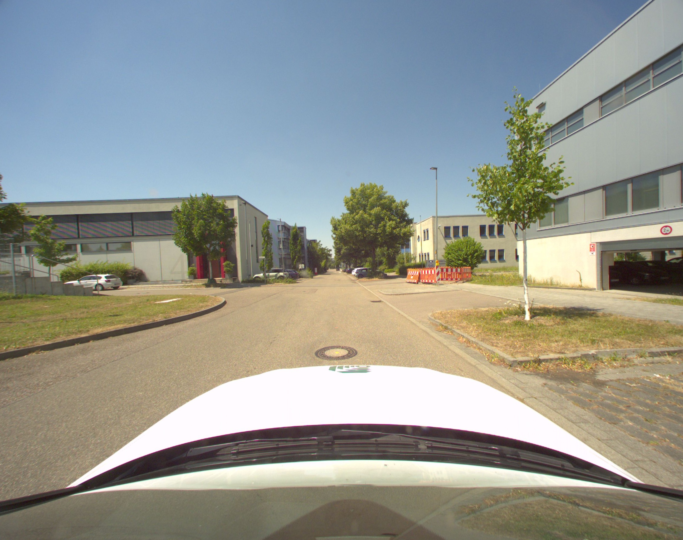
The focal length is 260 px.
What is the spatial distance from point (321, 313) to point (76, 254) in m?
34.8

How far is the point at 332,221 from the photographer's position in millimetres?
32029

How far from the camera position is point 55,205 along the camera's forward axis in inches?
1094

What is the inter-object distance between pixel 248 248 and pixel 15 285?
2086cm

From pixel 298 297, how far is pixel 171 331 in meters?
7.95

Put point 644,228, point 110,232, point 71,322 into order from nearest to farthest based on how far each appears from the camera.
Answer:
1. point 71,322
2. point 644,228
3. point 110,232

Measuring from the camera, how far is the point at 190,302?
11.3m

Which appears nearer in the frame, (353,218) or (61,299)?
(61,299)

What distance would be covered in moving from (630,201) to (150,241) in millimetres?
40194

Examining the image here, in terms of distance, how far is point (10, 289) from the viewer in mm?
10615

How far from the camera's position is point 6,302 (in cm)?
920

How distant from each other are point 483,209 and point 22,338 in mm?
10327

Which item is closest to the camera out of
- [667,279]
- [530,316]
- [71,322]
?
[530,316]

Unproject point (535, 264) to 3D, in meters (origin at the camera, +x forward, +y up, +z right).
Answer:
(18.69, 0.29, 13.81)

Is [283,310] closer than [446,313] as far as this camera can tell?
No

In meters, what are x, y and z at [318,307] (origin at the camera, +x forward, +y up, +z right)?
(10.30, -1.56, -1.13)

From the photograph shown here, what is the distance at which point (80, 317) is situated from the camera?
773cm

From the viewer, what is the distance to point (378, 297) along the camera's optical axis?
1337cm

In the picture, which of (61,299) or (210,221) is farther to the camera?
(210,221)

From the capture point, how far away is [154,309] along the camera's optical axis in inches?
354

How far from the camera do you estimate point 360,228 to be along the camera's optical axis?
93.1ft

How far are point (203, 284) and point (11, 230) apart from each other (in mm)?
11959

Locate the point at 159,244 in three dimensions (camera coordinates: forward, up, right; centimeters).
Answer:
(2833, 262, -2067)
